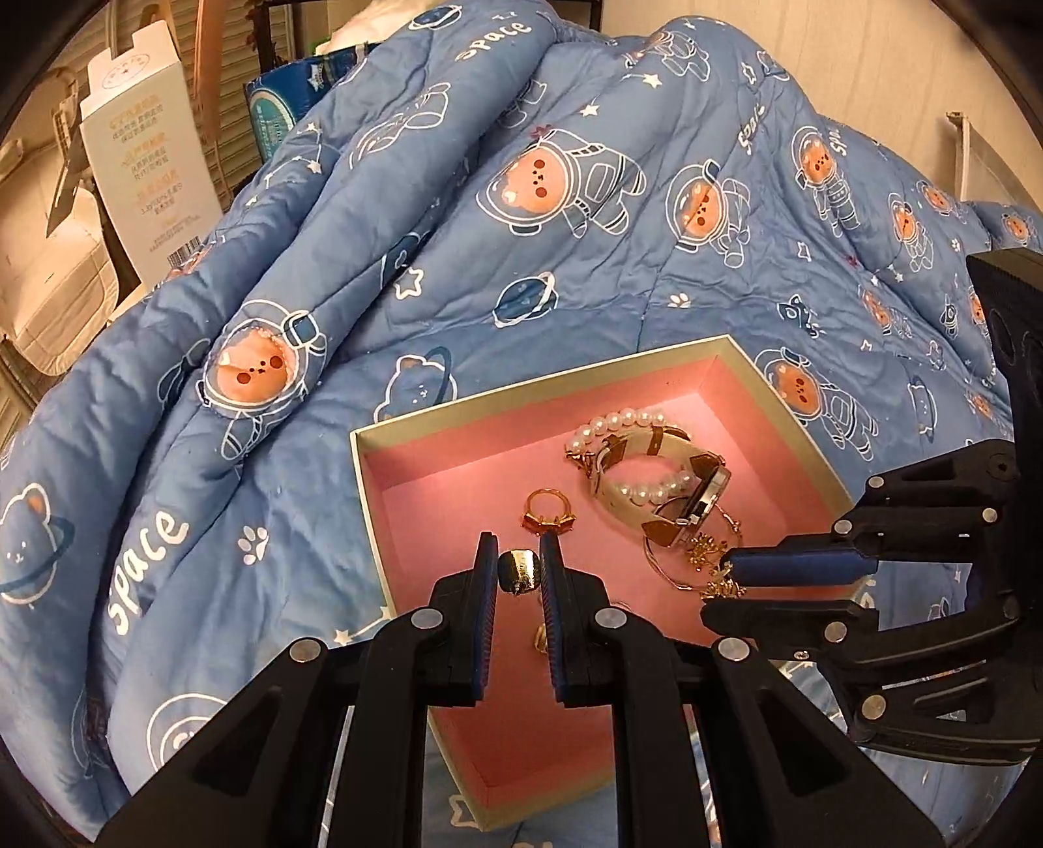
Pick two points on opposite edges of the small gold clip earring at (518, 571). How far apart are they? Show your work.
Actual size ~ 1.5 cm
Edge pixels: (518, 548), (518, 595)
Apparent size = 595 - 548 = 47 px
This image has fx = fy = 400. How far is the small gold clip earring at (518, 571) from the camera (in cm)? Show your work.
Distance from the camera = focal length * actual size / apparent size = 400 * 1.5 / 47 = 12.8 cm
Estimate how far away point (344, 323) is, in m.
0.199
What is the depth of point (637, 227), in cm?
25.7
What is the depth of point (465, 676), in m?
0.067
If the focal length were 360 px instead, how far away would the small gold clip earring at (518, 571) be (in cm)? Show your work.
Distance from the camera = focal length * actual size / apparent size = 360 * 1.5 / 47 = 11.5 cm
